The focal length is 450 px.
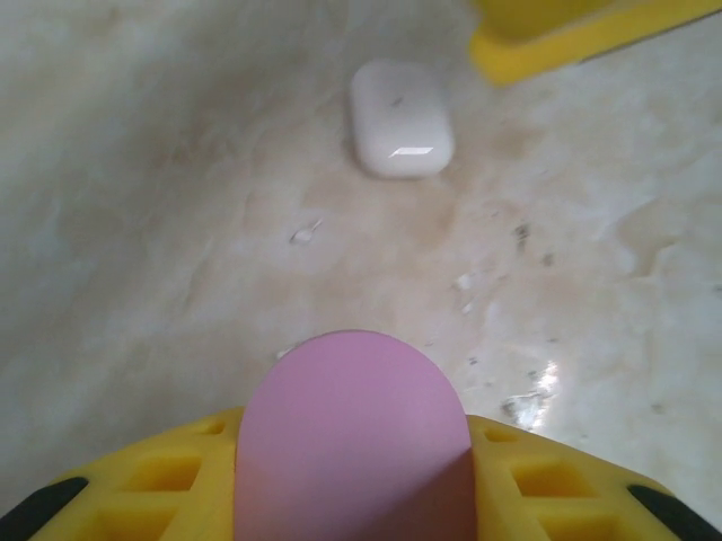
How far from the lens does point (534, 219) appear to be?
8.29 inches

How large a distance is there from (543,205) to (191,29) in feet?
0.647

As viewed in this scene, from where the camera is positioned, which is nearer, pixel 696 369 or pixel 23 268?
pixel 23 268

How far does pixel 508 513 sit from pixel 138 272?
0.538ft

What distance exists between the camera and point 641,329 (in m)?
0.197

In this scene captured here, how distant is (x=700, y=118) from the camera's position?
24.9 centimetres

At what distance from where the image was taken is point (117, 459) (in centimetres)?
6.7

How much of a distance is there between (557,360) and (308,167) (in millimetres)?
139

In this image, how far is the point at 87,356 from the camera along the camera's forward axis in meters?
0.164

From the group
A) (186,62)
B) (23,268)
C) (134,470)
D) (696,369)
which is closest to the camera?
(134,470)

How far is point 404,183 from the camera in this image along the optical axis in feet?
0.684

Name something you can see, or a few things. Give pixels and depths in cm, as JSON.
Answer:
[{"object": "purple case", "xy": [352, 440], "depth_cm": 7.0}, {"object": "tiny pale fleck", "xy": [305, 231], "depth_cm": 19.3}]

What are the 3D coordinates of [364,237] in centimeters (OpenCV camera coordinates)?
(0.5, -1.6, 19.6)

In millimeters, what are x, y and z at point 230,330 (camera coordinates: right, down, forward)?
(-48, 22, 174)

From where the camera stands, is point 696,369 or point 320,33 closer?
point 696,369

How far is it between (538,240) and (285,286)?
4.67 inches

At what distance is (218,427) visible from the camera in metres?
0.080

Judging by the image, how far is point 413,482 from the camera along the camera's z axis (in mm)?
69
